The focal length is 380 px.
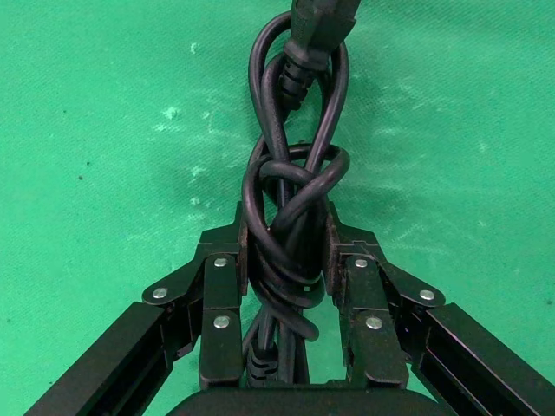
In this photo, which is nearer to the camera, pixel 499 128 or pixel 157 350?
pixel 157 350

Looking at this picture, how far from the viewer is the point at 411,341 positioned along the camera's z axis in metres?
0.11

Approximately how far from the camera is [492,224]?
161 mm

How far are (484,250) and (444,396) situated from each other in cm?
8.2

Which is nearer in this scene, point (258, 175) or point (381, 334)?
point (381, 334)

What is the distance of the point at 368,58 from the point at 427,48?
2.2cm

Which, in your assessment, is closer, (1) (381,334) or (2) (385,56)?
(1) (381,334)

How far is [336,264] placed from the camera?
0.13 m

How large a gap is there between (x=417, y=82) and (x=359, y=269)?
8.1 cm

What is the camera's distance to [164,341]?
10.3 cm

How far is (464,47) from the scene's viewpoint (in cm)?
14.6

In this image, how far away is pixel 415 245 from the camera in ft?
0.54

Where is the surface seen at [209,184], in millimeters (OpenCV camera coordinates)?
(-29, -10, 162)

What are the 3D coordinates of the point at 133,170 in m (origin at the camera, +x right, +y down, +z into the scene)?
(-0.062, -0.016, 0.160)

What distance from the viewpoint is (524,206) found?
0.16m

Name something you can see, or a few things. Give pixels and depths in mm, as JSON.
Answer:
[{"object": "thick knotted coil", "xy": [290, 172], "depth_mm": 136}]

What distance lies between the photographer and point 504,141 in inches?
6.06

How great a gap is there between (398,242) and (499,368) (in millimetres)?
80
